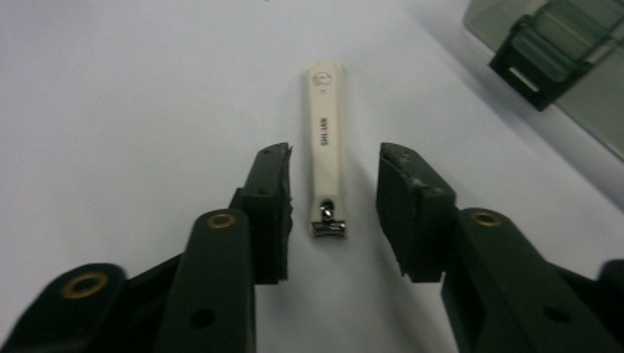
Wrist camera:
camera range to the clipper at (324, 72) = 12.8 cm
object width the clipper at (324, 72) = 1.1 cm
